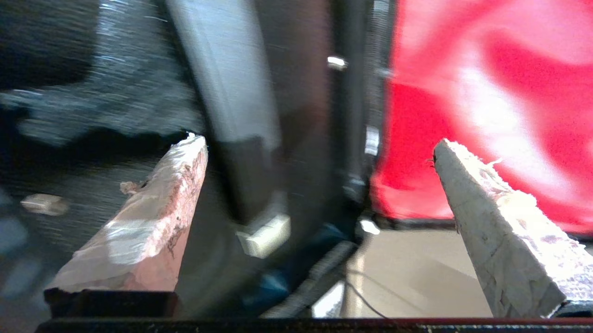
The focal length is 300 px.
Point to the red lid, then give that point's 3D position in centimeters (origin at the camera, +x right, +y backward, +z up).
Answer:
(486, 93), at (12.5, -19.3, 4.9)

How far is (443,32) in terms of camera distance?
183mm

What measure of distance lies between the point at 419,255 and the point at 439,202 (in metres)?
0.223

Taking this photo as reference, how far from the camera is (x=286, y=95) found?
0.578 feet

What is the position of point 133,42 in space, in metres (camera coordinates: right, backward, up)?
(-0.063, -0.116, 0.049)

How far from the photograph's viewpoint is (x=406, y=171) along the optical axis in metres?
0.242

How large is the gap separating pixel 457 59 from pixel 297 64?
0.105 metres

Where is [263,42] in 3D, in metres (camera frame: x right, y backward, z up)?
(-0.016, -0.152, 0.064)

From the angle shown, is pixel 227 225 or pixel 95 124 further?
pixel 227 225

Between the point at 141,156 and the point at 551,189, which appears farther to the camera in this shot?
the point at 551,189

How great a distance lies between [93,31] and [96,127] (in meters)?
0.037

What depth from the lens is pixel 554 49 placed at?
168mm

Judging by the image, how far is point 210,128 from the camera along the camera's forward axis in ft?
0.496

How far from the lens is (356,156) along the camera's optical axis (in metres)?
0.240

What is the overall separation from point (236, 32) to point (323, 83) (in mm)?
68

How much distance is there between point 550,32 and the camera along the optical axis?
0.540 feet

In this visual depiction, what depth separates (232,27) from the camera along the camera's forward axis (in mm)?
137

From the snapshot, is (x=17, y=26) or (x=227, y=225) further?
(x=227, y=225)
